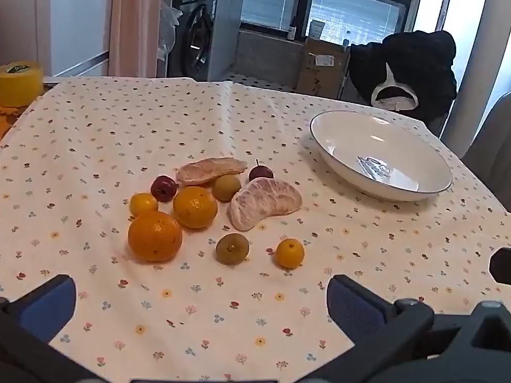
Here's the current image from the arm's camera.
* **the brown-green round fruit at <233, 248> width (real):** 2.7 centimeters
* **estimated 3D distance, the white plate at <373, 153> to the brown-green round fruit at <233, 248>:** 31.4 centimeters
